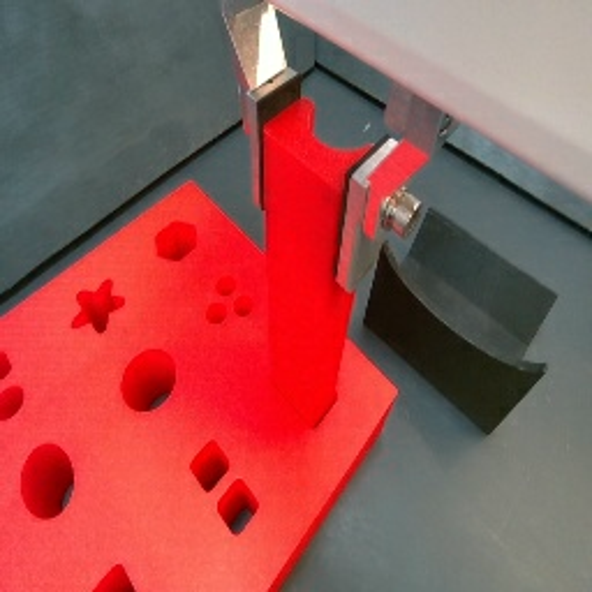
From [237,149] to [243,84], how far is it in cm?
31.4

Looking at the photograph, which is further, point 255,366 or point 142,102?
point 142,102

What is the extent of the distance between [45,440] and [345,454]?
179mm

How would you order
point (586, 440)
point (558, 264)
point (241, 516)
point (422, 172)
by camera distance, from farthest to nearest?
point (422, 172)
point (558, 264)
point (586, 440)
point (241, 516)

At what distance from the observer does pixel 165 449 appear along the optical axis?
213 millimetres

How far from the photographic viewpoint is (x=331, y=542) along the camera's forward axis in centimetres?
23.7

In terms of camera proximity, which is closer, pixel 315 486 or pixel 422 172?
pixel 315 486

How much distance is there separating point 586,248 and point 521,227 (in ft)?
0.203

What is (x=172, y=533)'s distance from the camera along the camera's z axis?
19.3cm

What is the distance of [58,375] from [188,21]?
32.2cm

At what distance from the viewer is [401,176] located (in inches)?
4.12

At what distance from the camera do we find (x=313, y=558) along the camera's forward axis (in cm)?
23.2

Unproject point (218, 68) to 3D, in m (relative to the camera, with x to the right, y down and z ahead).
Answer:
(-0.084, -0.206, 0.428)

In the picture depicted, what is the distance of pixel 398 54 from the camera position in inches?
2.81

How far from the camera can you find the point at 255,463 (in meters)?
0.211

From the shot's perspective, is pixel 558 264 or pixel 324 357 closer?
pixel 324 357

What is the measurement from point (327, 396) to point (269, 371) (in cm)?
4.0

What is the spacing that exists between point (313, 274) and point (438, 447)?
7.09 inches

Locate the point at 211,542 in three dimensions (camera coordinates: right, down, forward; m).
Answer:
(-0.041, 0.097, 0.191)

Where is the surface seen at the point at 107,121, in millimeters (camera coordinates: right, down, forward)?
(-182, -134, 361)

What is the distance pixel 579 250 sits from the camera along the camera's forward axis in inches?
14.38

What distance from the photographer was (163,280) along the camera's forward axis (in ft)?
0.894

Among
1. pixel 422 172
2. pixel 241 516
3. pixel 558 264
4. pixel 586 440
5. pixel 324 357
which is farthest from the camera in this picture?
pixel 422 172
